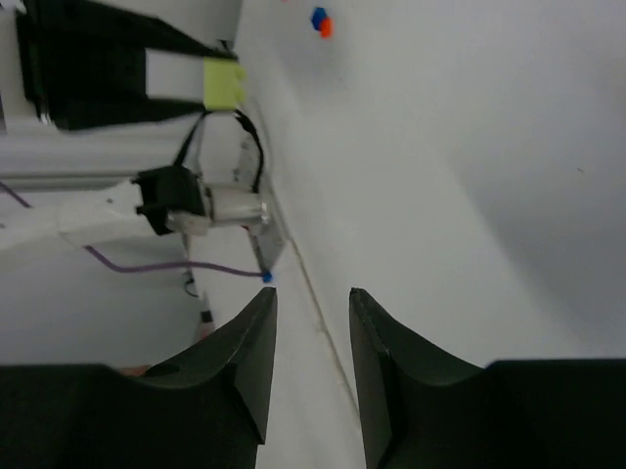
When listing objects in order starting from the image's right edge, does the held lime green lego near (x=223, y=84) come before or after the gripper?
After
If the gripper pushed the held lime green lego near (x=223, y=84) sideways away from itself, which way would the held lime green lego near (x=223, y=84) slide, left or right, from the camera's view?
Left
